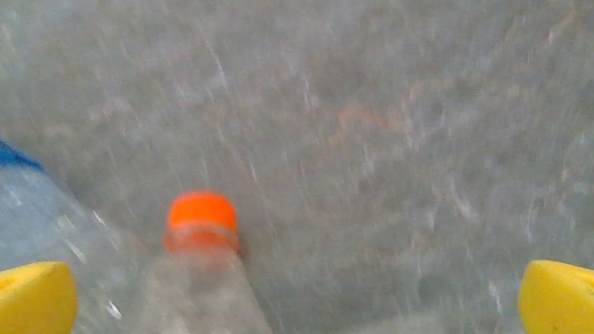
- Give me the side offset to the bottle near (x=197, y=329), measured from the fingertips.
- Left by 0.031m
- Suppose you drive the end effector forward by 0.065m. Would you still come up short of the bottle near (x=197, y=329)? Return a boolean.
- False
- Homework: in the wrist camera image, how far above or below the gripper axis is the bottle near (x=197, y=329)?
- Down by 0.050m
